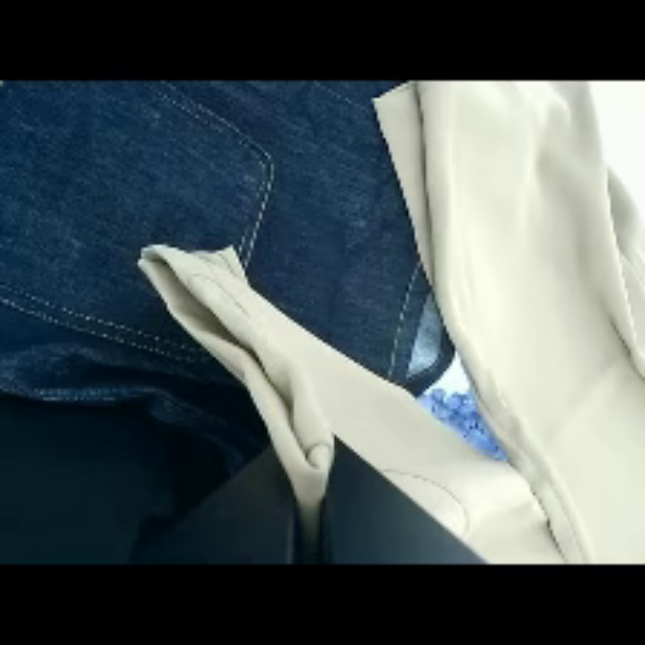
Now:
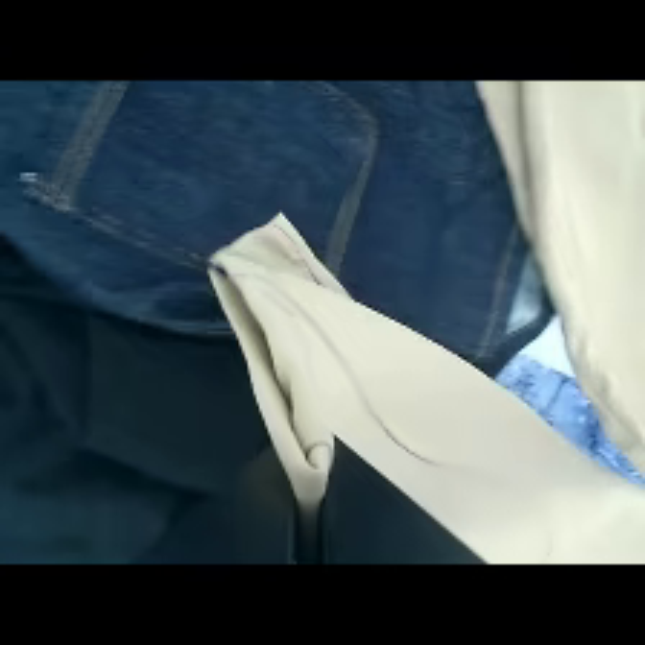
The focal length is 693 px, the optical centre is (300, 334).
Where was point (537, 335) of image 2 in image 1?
[439, 376]
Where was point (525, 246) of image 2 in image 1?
[425, 289]
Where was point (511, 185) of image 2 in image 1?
[409, 226]
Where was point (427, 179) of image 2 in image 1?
[326, 220]
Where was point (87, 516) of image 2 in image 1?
out of view
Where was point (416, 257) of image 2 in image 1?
[315, 302]
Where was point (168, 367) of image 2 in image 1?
[43, 434]
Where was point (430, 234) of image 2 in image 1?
[330, 278]
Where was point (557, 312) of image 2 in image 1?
[455, 353]
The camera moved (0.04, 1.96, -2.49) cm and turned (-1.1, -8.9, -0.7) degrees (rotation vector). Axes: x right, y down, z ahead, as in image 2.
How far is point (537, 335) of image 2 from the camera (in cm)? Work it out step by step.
Same point in image 1: (439, 376)
Lens distortion: small
Without the rotation = (439, 376) rotated by (1.1, 8.9, 0.7) degrees = (555, 367)
Shift in y = 367 - 335 = 32 px
Pixels from centre = 367 - 334 = 33 px
Depth = (focal length * move down - pixels from centre * move ahead) / shift = (693 * 1.96 - 33 * (-2.49)) / 32 = (1358.28 - (-82.17)) / 32 = 1440.45 / 32 = 45.0 cm
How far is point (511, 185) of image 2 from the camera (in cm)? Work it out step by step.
Same point in image 1: (409, 226)
Lens distortion: small
Without the rotation = (409, 226) rotated by (1.1, 8.9, 0.7) degrees = (525, 210)
Shift in y = 210 - 185 = 25 px
Pixels from centre = 210 - 334 = -124 px
Depth = (focal length * move down - pixels from centre * move ahead) / shift = (693 * 1.96 - (-124) * (-2.49)) / 25 = (1358.28 - 308.76) / 25 = 1049.52 / 25 = 42.0 cm
